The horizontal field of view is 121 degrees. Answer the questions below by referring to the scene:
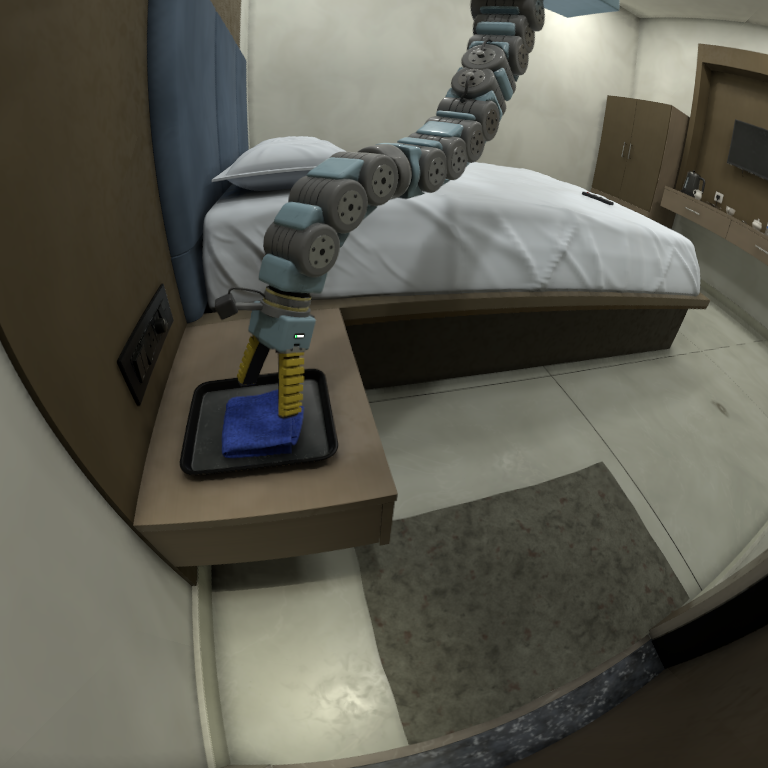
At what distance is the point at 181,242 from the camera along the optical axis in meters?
0.667

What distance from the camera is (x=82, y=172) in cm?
29.4

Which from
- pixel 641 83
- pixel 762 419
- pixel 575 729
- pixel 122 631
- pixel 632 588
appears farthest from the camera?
pixel 641 83

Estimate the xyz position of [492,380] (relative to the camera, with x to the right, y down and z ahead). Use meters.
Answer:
(0.366, -0.012, 1.192)

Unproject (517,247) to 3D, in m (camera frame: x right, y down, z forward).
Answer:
(0.370, -0.378, 0.915)

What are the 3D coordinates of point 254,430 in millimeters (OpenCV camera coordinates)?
(-192, 69, 514)

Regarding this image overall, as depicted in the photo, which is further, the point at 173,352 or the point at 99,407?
the point at 173,352

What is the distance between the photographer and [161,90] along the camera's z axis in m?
0.444

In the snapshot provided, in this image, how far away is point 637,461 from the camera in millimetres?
922

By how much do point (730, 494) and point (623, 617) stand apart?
0.689m

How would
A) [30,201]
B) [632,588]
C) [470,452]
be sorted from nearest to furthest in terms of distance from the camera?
[30,201] < [632,588] < [470,452]

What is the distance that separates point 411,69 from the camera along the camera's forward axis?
2095 millimetres

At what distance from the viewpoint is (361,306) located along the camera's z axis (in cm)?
85.9

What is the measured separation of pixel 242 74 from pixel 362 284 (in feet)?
5.156

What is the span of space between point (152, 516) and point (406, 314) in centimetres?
72.0

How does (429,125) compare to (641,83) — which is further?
(641,83)

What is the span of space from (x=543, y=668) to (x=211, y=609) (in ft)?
2.208

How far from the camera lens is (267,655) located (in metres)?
0.534

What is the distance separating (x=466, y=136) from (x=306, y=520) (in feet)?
2.168

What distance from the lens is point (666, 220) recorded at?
2.483 meters

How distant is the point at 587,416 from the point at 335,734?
1117 millimetres

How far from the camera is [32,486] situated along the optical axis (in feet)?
0.720

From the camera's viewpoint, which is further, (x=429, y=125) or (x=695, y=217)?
(x=695, y=217)
